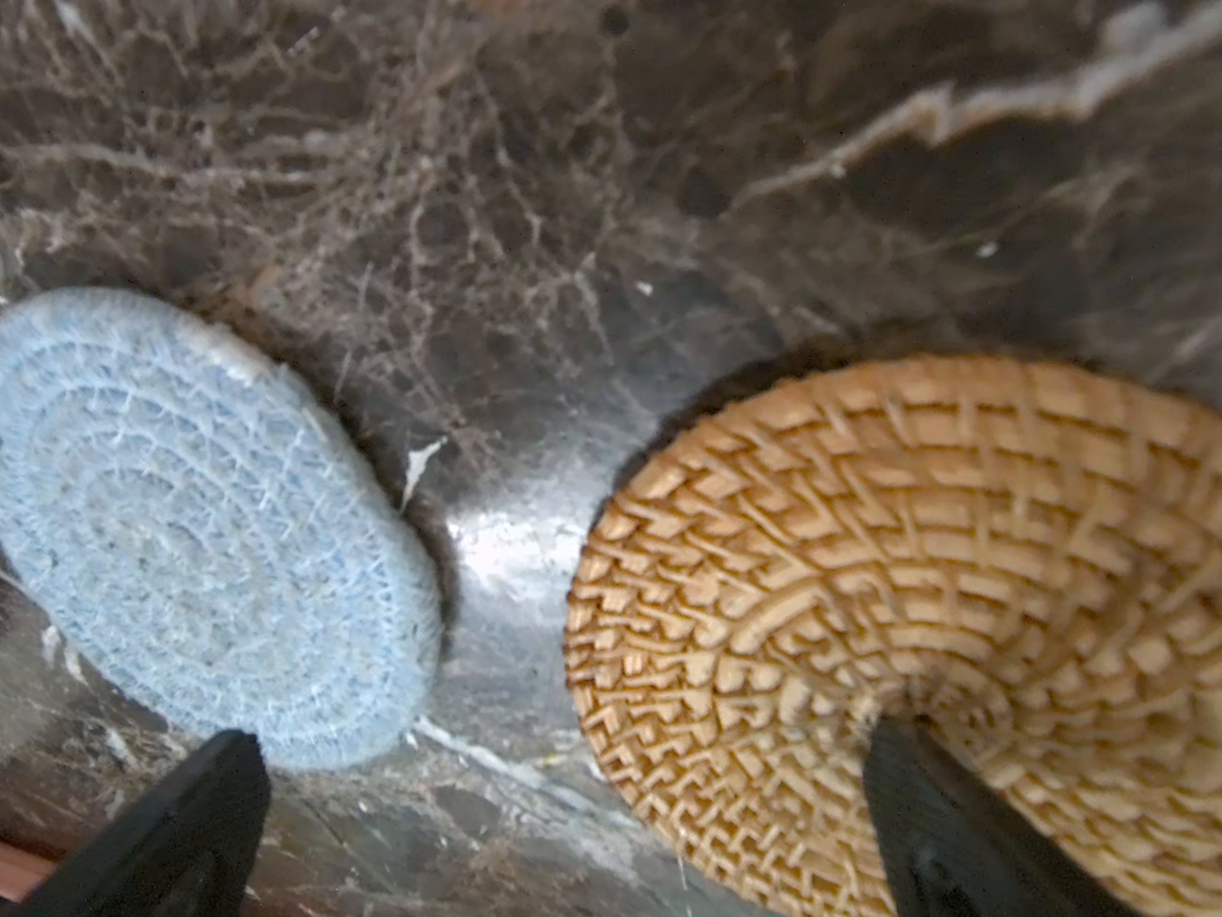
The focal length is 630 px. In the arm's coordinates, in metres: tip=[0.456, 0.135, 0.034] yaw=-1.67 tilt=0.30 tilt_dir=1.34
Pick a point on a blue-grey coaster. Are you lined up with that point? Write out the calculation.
Blue-grey coaster: pixel (208, 540)
Going straight down, the gripper lands at: (592, 686)
Error right in the picture: about -0.076 m
Error up in the picture: about 0.013 m
Picture right, in the arm's axes = (cos(yaw), sin(yaw)) = (cos(-1.67), sin(-1.67)) = (-0.099, -0.995)
Picture up, in the arm's axes = (-sin(yaw), cos(yaw)) = (0.995, -0.099)
Move = error right * picture right + error up * picture up = -0.076 * (-0.099, -0.995) + 0.013 * (0.995, -0.099) = (0.020, 0.074) m
New position = tip + move = (0.456, 0.135) + (0.020, 0.074) = (0.476, 0.209) m
Length of the move = sqrt(0.020^2 + 0.074^2) = 0.077 m
Lined up (within 0.02 m)? 0.077 >= 0.02, so no
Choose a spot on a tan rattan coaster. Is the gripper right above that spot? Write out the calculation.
Tan rattan coaster: pixel (1008, 549)
Going straight down, the gripper lands at: (592, 686)
Error right in the picture: about 0.053 m
Error up in the picture: about 0.037 m
Picture right, in the arm's axes = (cos(yaw), sin(yaw)) = (cos(-1.67), sin(-1.67)) = (-0.099, -0.995)
Picture up, in the arm's axes = (-sin(yaw), cos(yaw)) = (0.995, -0.099)
Move = error right * picture right + error up * picture up = 0.053 * (-0.099, -0.995) + 0.037 * (0.995, -0.099) = (0.032, -0.056) m
New position = tip + move = (0.456, 0.135) + (0.032, -0.056) = (0.488, 0.079) m
Length of the move = sqrt(0.032^2 + (-0.056)^2) = 0.064 m
Lined up (within 0.02 m)? 0.064 >= 0.02, so no
